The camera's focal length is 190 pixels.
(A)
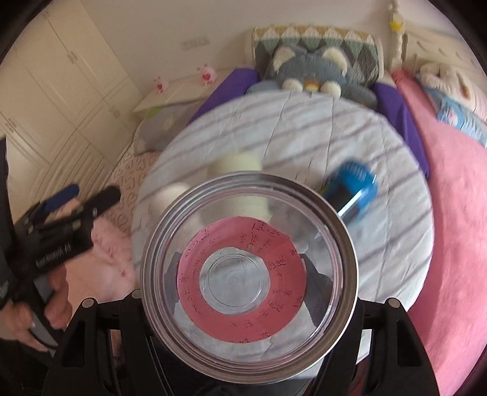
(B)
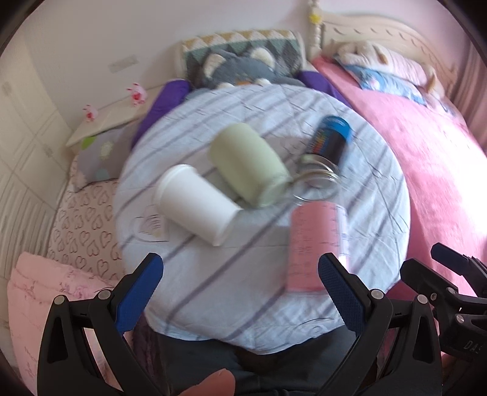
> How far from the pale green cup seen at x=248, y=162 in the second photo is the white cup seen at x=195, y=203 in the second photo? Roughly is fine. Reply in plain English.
The actual distance between the white cup seen at x=195, y=203 in the second photo and the pale green cup seen at x=248, y=162 in the second photo is close to 8cm.
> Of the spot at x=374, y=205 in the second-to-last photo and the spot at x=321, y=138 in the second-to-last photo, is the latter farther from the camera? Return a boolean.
true
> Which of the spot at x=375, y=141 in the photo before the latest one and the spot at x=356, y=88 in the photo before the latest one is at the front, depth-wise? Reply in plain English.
For the spot at x=375, y=141 in the photo before the latest one versus the spot at x=356, y=88 in the photo before the latest one, closer to the camera is the spot at x=375, y=141 in the photo before the latest one.
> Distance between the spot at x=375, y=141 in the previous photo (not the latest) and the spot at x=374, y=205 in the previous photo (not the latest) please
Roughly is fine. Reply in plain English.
The spot at x=374, y=205 in the previous photo (not the latest) lies at a distance from the spot at x=375, y=141 in the previous photo (not the latest) of about 14cm.
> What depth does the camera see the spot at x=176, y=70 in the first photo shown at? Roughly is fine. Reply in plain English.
As far as I can tell, the spot at x=176, y=70 in the first photo shown is 121cm from the camera.
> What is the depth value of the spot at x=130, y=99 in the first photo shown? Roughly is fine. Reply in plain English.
The range from the camera to the spot at x=130, y=99 in the first photo shown is 147cm.
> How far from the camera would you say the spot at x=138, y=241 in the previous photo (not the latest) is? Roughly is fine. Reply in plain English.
Seen from the camera, the spot at x=138, y=241 in the previous photo (not the latest) lies at a depth of 30cm.
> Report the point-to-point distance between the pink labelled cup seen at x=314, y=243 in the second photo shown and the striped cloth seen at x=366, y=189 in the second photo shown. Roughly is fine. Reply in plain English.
The real-world distance between the pink labelled cup seen at x=314, y=243 in the second photo shown and the striped cloth seen at x=366, y=189 in the second photo shown is approximately 16cm.
